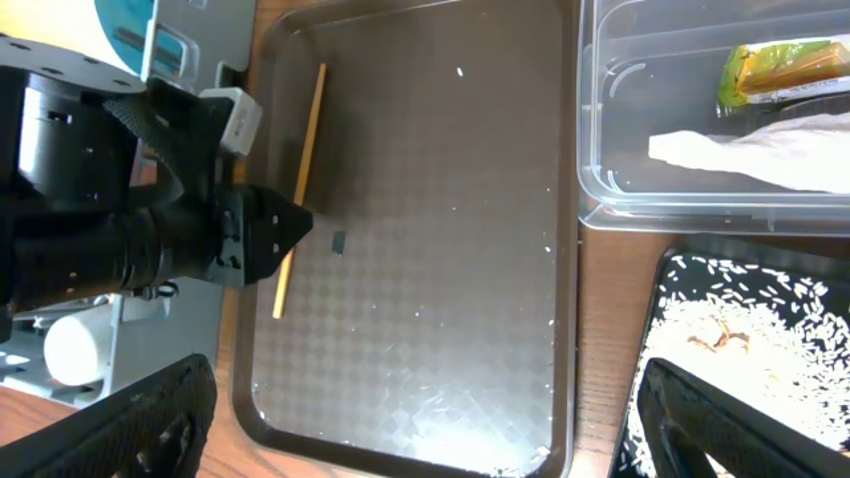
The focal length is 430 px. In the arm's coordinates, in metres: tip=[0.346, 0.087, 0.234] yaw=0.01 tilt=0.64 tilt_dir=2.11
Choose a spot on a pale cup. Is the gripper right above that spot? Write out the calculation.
Pale cup: pixel (69, 348)
Where the gripper would land: (537, 321)
Offset right in the image ~ -0.357 m
Offset up in the image ~ -0.028 m
Image right, in the arm's axes = (cos(yaw), sin(yaw)) = (cos(0.01), sin(0.01)) = (1.000, 0.010)
Image up, in the arm's axes = (-sin(yaw), cos(yaw)) = (-0.010, 1.000)
Move = offset right * image right + offset up * image up = -0.357 * (1.000, 0.010) + (-0.028) * (-0.010, 1.000) = (-0.357, -0.032) m
Target = tip + move = (0.346, 0.087) + (-0.357, -0.032) = (-0.011, 0.055) m
Length of the move = sqrt((-0.357)**2 + (-0.032)**2) = 0.358 m
Lined up (within 0.02 m)? 0.358 >= 0.02, so no
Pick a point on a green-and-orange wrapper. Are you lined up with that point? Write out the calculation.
Green-and-orange wrapper: pixel (785, 69)
Where the gripper would land: (537, 321)
Offset right in the image ~ 0.150 m
Offset up in the image ~ 0.154 m
Image right, in the arm's axes = (cos(yaw), sin(yaw)) = (cos(0.01), sin(0.01)) = (1.000, 0.010)
Image up, in the arm's axes = (-sin(yaw), cos(yaw)) = (-0.010, 1.000)
Move = offset right * image right + offset up * image up = 0.150 * (1.000, 0.010) + 0.154 * (-0.010, 1.000) = (0.148, 0.155) m
Target = tip + move = (0.346, 0.087) + (0.148, 0.155) = (0.494, 0.242) m
Length of the move = sqrt(0.148**2 + 0.155**2) = 0.214 m
Lined up (within 0.02 m)? 0.214 >= 0.02, so no
